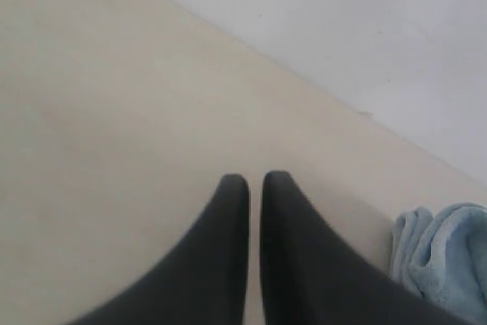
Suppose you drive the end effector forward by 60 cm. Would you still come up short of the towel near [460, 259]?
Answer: no
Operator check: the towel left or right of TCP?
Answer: right
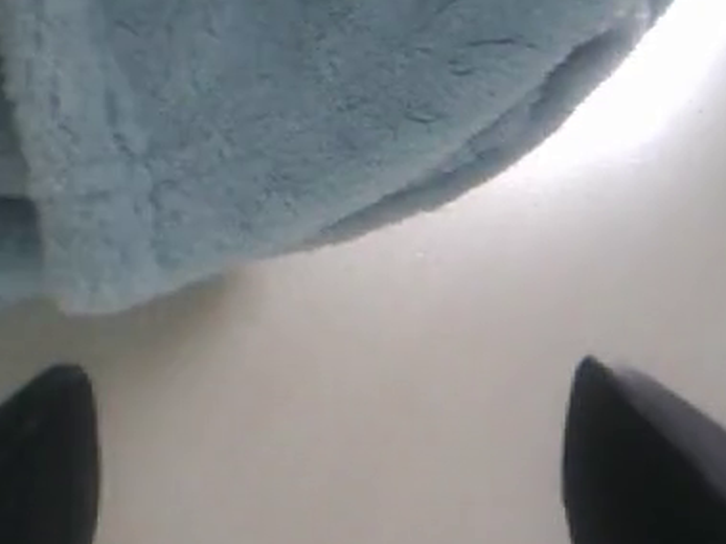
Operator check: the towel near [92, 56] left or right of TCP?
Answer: left
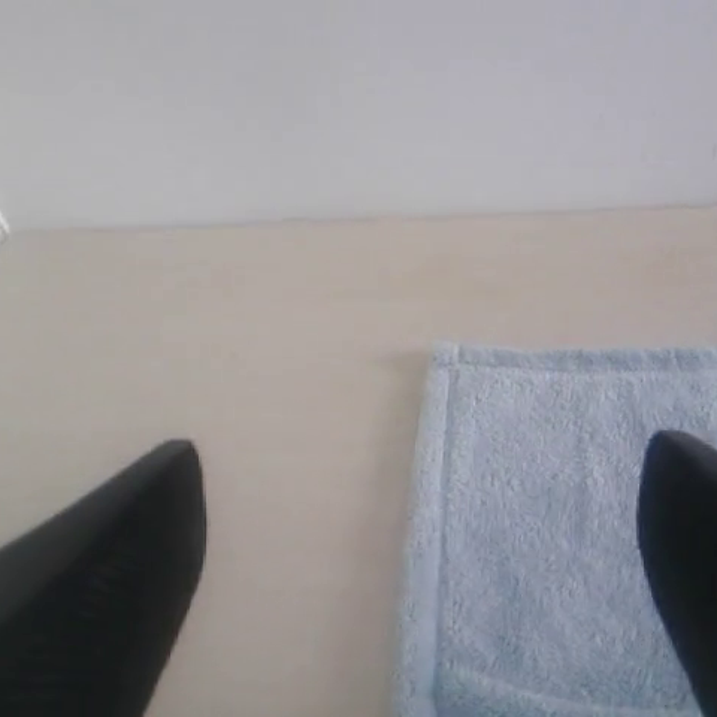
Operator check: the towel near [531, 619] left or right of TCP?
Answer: right
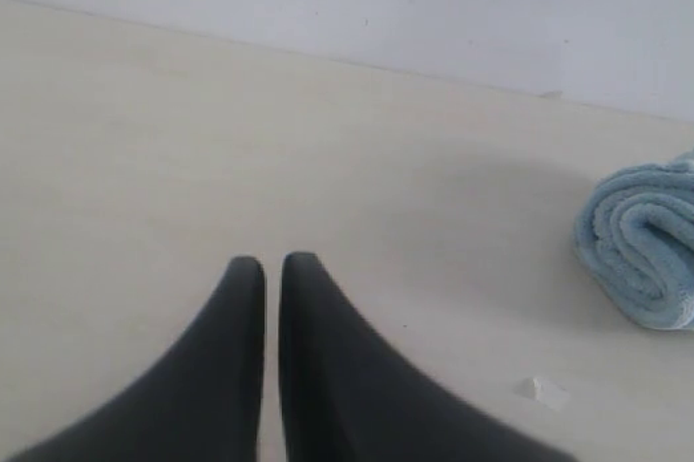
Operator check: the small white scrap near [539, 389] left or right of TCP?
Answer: right
